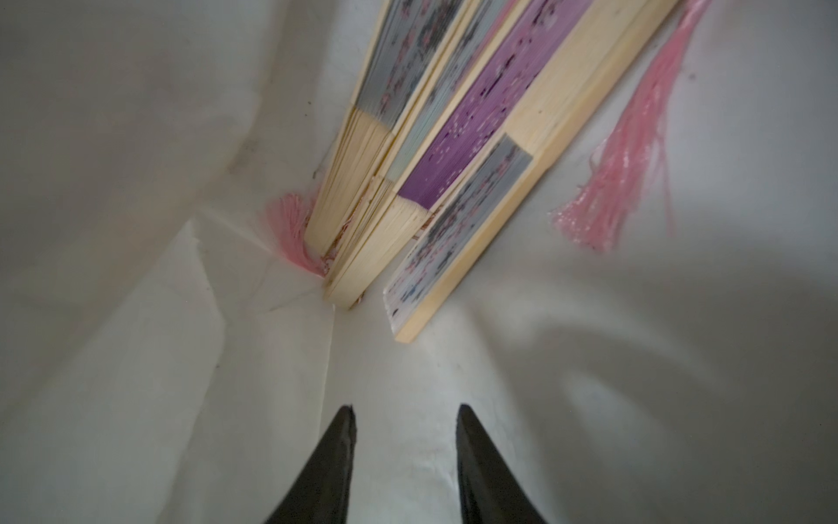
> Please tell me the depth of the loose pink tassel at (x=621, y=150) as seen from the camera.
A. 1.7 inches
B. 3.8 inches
B.
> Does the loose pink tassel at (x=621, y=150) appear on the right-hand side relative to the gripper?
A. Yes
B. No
A.
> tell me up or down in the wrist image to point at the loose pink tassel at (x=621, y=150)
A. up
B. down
A.
